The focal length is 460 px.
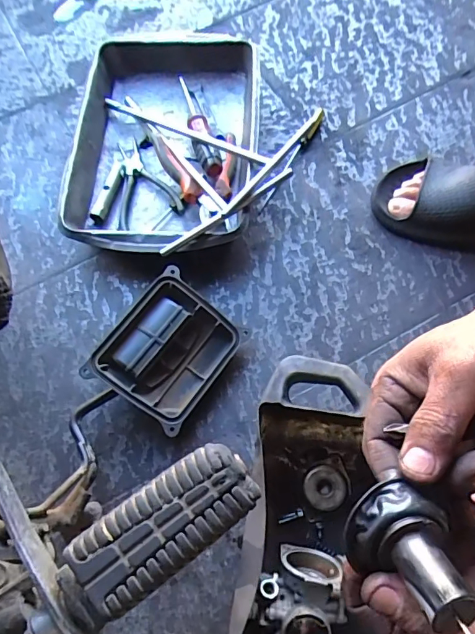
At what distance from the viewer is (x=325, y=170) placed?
66.1 centimetres

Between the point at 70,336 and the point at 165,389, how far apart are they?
151 millimetres

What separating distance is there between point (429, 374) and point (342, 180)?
473 mm

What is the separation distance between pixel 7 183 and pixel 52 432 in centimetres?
37.7

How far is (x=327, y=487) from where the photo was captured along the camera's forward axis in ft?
1.570

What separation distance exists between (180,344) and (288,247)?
0.638 ft

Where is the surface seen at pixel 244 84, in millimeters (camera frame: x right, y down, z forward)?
(13, -352, 738)

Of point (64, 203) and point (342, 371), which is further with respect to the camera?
point (64, 203)

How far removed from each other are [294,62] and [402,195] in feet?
0.984

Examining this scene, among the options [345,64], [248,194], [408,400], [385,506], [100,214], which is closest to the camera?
[385,506]

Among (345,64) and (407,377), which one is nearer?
(407,377)

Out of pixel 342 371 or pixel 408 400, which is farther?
pixel 342 371

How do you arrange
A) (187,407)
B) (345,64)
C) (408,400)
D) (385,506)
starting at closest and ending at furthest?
(385,506)
(408,400)
(187,407)
(345,64)

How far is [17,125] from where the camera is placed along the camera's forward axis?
0.747 metres

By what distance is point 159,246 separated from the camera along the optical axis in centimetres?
59.0

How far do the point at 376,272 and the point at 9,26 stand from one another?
2.444 ft

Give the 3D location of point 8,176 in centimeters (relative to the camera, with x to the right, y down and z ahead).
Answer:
(-32.8, -20.0, 70.8)

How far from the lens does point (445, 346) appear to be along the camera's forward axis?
0.235m

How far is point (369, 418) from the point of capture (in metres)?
0.247

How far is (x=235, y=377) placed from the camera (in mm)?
555

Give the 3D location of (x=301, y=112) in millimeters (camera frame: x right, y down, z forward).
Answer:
(96, -301, 710)

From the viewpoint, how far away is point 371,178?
649 mm

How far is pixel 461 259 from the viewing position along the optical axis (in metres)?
0.586
